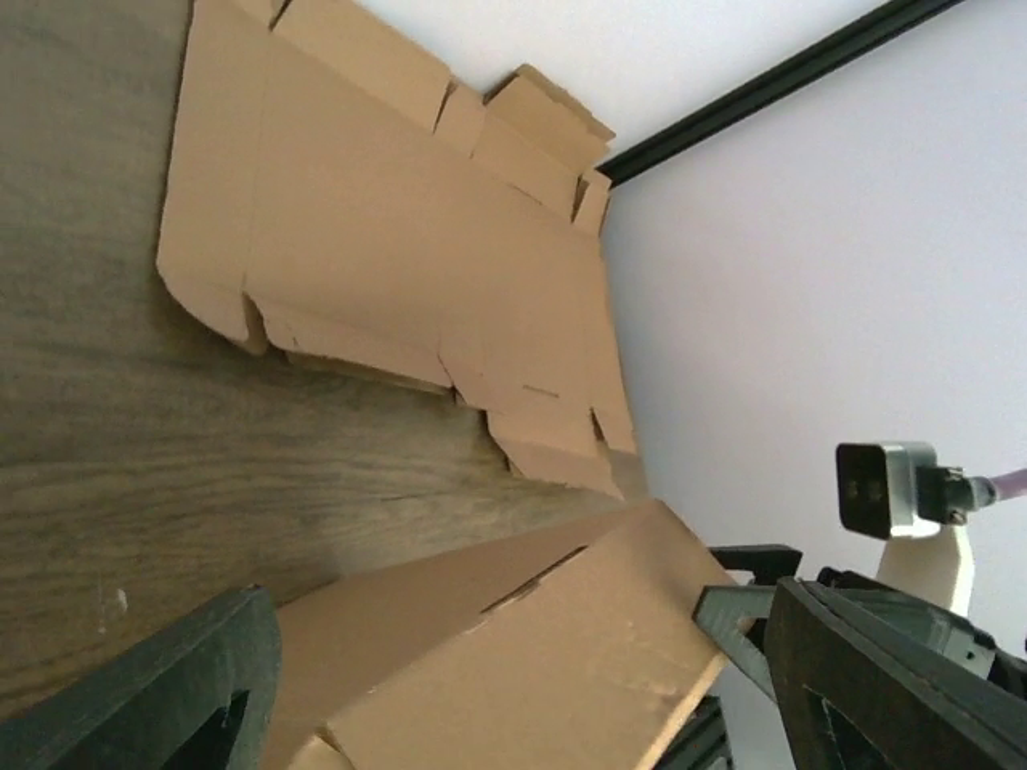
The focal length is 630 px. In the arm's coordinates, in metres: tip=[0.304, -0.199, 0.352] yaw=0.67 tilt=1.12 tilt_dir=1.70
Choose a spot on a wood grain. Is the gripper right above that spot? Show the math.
Wood grain: at (180, 469)
Going straight down, the gripper lands at: (15, 671)
Gap right in the image ≈ 0.052 m
Gap up in the image ≈ 0.116 m
Image right, in the arm's axes = (cos(yaw), sin(yaw)) = (cos(0.67), sin(0.67)) = (0.784, 0.621)
Image up, in the arm's axes = (-sin(yaw), cos(yaw)) = (-0.621, 0.784)
Move = gap right * image right + gap up * image up = 0.052 * (0.784, 0.621) + 0.116 * (-0.621, 0.784) = (-0.031, 0.123) m
Target = tip + move = (0.304, -0.199) + (-0.031, 0.123) = (0.273, -0.076) m
Distance to move = sqrt((-0.031)^2 + 0.123^2) = 0.127 m
Lined up (within 0.02 m)? 0.127 >= 0.02, so no
